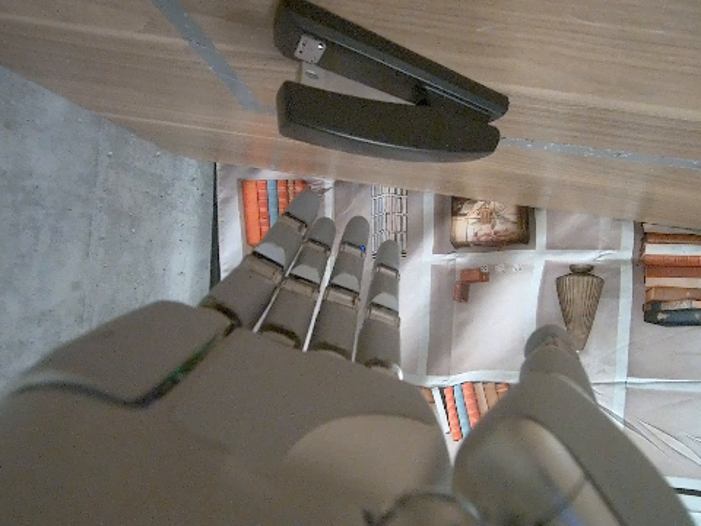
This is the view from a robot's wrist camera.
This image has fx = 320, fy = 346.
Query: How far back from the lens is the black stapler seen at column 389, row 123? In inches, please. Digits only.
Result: 7.6
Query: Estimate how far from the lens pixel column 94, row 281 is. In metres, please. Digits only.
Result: 0.456
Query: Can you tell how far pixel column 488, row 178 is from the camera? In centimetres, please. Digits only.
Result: 42.3
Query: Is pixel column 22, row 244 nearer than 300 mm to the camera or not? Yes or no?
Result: No.
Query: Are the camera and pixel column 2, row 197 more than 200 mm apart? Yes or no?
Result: Yes.
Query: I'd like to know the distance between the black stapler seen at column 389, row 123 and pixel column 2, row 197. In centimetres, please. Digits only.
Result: 38.8
